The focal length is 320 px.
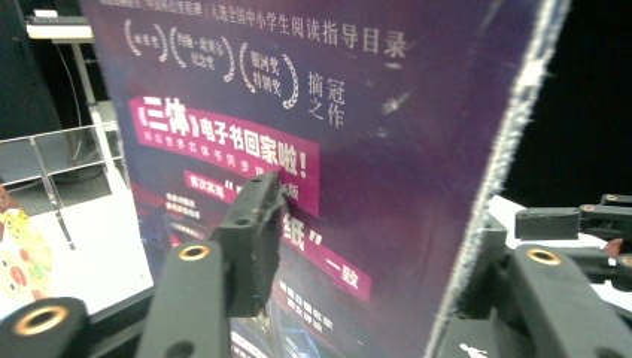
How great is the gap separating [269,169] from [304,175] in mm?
14

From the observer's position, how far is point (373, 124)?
3.50 inches

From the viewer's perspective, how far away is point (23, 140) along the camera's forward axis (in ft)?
0.94

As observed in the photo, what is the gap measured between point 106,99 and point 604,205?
193.2 cm

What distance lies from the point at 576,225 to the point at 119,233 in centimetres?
43.3

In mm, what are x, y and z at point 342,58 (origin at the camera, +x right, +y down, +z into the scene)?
(7, -33, 88)

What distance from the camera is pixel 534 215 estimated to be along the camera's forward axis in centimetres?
24.0

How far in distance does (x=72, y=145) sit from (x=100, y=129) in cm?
2.9

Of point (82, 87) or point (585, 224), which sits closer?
point (585, 224)

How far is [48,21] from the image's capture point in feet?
4.08

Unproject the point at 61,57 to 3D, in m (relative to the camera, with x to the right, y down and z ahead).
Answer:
(-1.168, -0.560, 1.470)

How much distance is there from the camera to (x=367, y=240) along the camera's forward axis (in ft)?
0.33

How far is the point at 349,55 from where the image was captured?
3.41 inches

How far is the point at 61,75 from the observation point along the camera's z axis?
1.49m

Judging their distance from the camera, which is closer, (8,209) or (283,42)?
(283,42)

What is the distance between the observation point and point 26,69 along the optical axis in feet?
3.94

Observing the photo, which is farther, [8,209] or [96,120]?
[96,120]

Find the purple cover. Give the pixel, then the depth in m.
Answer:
[358,112], 0.091 m
